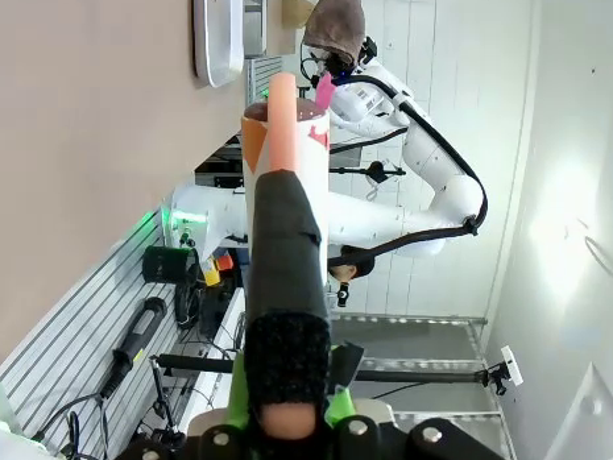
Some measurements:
(1) Check whether the distance from the camera to point 210,256 is below 2 metres.
Solution: yes
(2) Check whether the distance from the camera to point 589,280 is below 1.7 metres.
Solution: no
(3) Check whether the distance from the camera to point 488,410 is below 8 metres.
Solution: yes
(4) Check whether the distance from the camera to point 65,8 is below 0.82 metres.
Solution: yes
